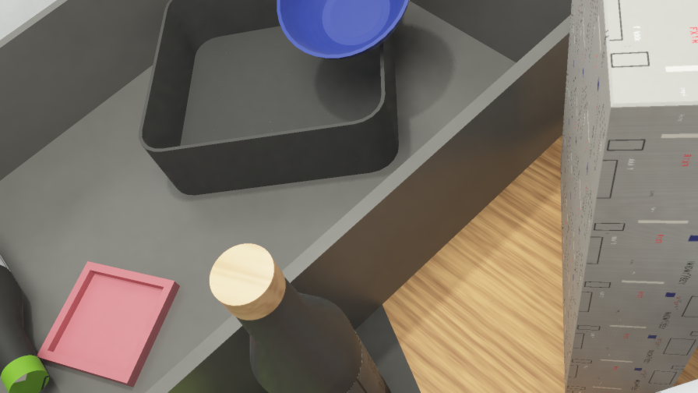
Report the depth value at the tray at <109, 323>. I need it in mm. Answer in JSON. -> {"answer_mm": 564}
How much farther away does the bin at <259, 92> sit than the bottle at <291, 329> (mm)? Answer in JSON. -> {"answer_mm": 346}
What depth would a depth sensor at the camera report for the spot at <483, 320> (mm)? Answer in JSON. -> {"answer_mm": 500}
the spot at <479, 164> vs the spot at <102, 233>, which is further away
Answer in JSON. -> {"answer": "spot at <102, 233>"}
